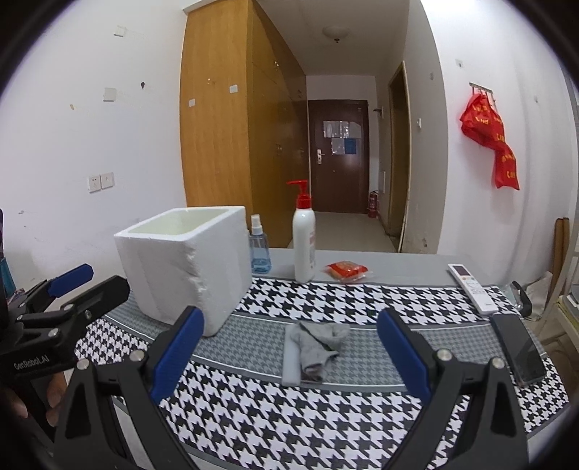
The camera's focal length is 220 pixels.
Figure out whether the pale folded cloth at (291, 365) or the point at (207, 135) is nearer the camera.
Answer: The pale folded cloth at (291, 365).
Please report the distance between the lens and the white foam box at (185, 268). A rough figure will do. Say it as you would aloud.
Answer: Twenty-six centimetres.
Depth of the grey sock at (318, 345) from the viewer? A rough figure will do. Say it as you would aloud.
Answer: Twenty-six centimetres.
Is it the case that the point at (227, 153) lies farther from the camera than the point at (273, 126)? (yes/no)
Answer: No.
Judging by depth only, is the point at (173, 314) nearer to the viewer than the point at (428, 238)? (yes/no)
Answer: Yes.
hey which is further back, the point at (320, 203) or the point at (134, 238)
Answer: The point at (320, 203).
